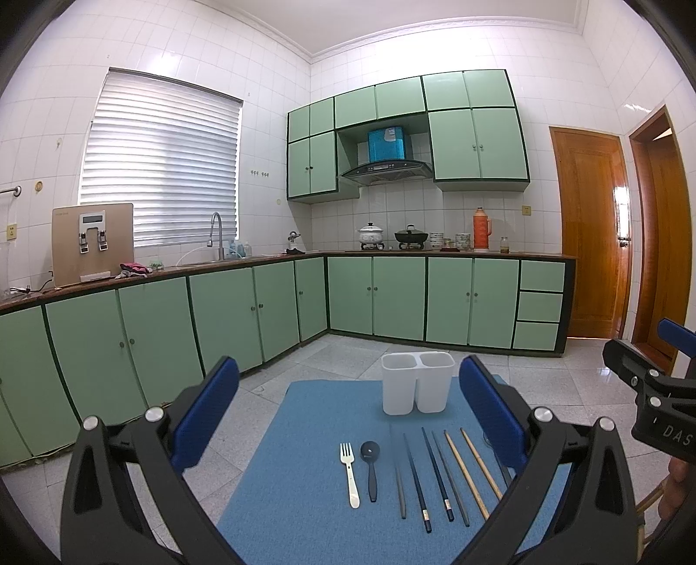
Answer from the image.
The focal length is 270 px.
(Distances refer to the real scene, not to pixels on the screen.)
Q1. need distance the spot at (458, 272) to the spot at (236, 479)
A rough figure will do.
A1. 1.9 metres

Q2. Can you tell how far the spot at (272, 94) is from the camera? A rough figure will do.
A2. 2.3 metres

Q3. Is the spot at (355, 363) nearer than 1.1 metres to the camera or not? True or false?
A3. false

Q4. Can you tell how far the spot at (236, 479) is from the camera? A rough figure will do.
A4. 0.8 metres

